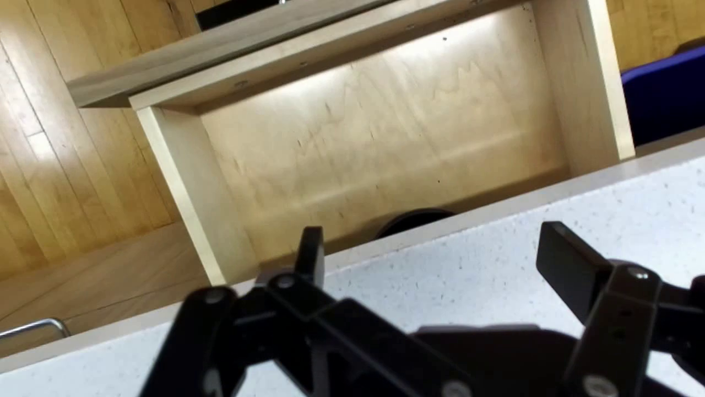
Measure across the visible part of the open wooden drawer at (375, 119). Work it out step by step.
Real size ≈ 36.5 cm
Edge pixels: (169, 184), (613, 46)
Size in the image = √((613 - 169)² + (184 - 46)²) = 465 px
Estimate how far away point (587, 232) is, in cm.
27.2
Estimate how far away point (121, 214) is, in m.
1.17
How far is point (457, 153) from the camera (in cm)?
41.1
